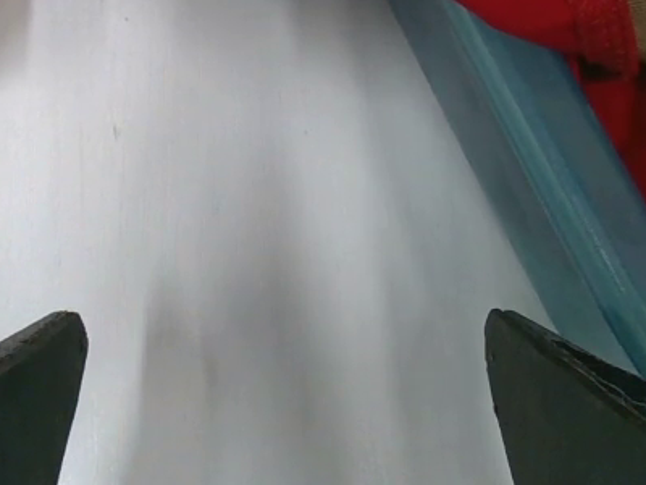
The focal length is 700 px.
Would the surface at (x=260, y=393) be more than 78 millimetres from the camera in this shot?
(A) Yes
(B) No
A
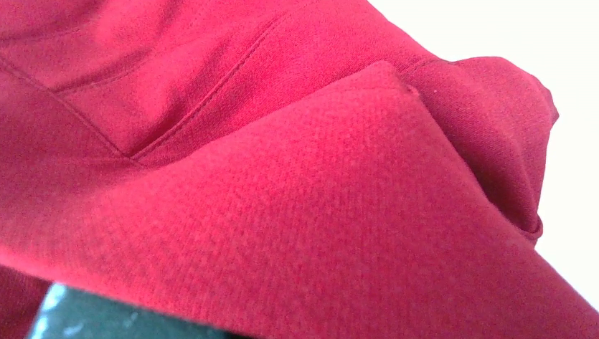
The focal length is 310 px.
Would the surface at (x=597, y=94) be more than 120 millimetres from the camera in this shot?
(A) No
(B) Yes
B
